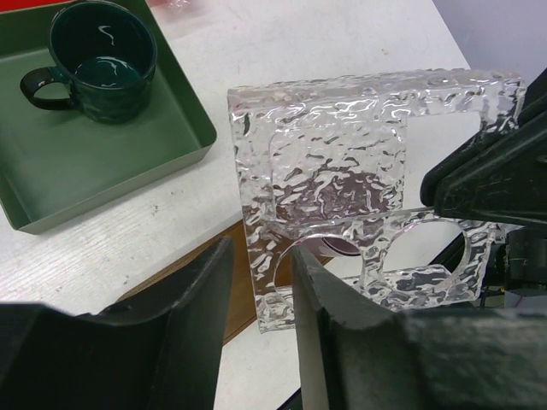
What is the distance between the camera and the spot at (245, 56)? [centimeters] 44.8 cm.
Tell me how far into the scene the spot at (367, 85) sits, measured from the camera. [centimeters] About 11.3 cm from the camera.
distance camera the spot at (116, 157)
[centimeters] The spot at (116, 157) sits about 36.4 cm away.
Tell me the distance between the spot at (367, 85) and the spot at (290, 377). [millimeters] roughly 371 mm
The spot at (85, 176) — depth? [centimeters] About 34.8 cm.
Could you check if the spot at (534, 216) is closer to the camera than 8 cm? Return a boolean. false
